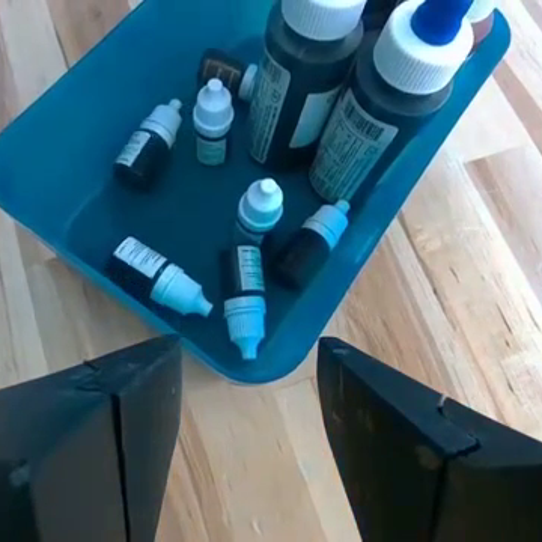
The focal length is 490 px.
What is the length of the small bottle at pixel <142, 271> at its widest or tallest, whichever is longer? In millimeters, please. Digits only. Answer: 47
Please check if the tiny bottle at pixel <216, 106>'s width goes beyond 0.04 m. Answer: no
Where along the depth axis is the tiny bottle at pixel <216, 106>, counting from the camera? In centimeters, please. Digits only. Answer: 20
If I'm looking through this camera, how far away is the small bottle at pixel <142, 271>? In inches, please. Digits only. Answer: 8
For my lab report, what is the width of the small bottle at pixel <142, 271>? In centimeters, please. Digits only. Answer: 2
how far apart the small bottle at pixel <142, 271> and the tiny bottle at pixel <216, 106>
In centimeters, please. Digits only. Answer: 8
